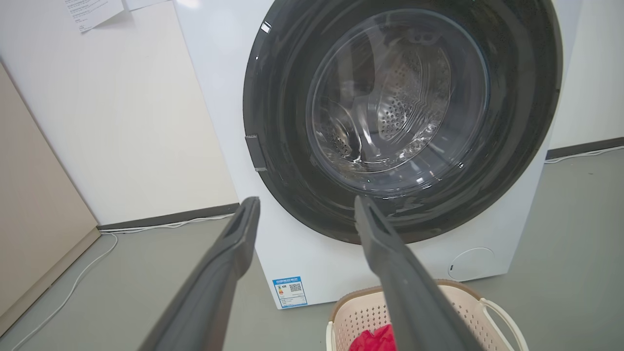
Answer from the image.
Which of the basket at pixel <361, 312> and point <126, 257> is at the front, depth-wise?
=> the basket at pixel <361, 312>
